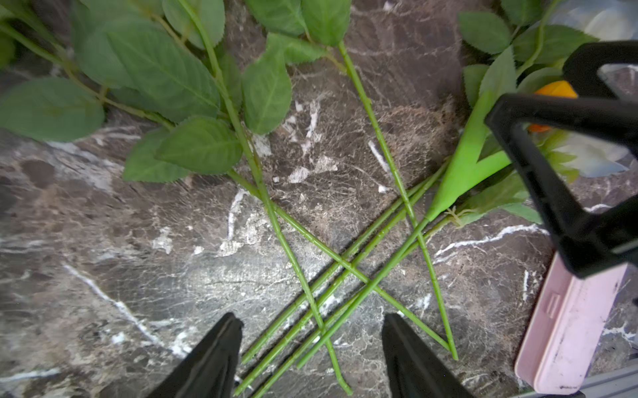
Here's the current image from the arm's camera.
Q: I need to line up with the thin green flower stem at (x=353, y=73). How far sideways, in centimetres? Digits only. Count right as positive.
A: 3.4
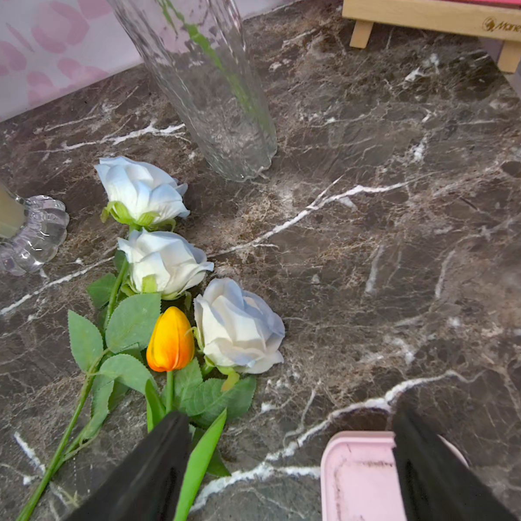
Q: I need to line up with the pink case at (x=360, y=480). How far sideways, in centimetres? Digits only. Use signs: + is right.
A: 4.5
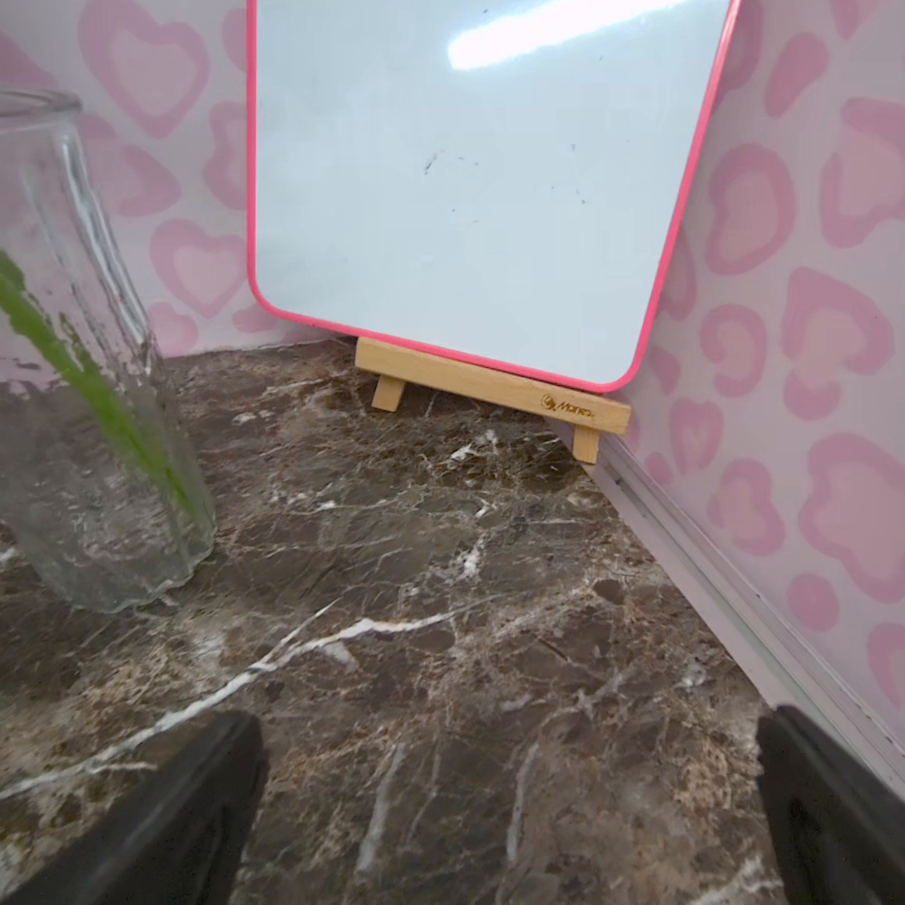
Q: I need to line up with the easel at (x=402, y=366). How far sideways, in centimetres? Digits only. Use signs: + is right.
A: -7.1
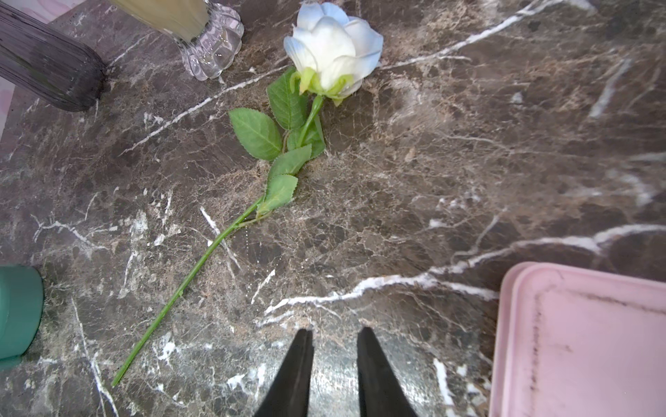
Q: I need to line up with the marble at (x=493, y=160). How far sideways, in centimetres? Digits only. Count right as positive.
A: 12.0
